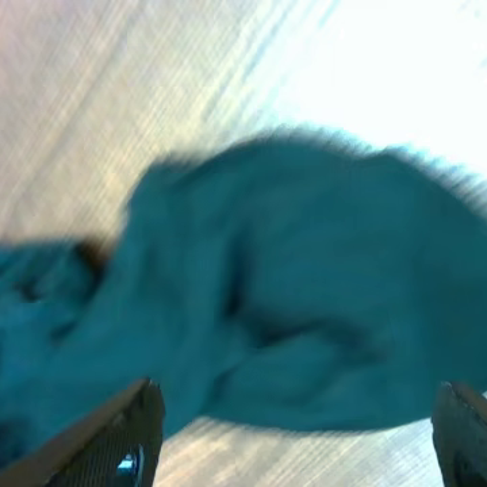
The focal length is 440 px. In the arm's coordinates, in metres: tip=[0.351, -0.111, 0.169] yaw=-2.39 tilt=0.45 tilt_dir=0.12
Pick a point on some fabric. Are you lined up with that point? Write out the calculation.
Fabric: at (307, 290)
Spot straight below the gripper: (407, 253)
Offset right in the picture ≈ -0.061 m
Offset up in the picture ≈ -0.028 m
Picture right, in the arm's axes = (cos(yaw), sin(yaw)) = (cos(-2.39), sin(-2.39)) = (-0.731, -0.683)
Picture up, in the arm's axes = (-sin(yaw), cos(yaw)) = (0.683, -0.731)
Move = offset right × picture right + offset up × picture up = -0.061 × (-0.731, -0.683) + (-0.028) × (0.683, -0.731) = (0.025, 0.062) m
Target = tip + move = (0.351, -0.111) + (0.025, 0.062) = (0.376, -0.049) m
Distance to move = √(0.025² + 0.062²) = 0.067 m
Lined up (within 0.02 m)? 0.067 ≥ 0.02, so no
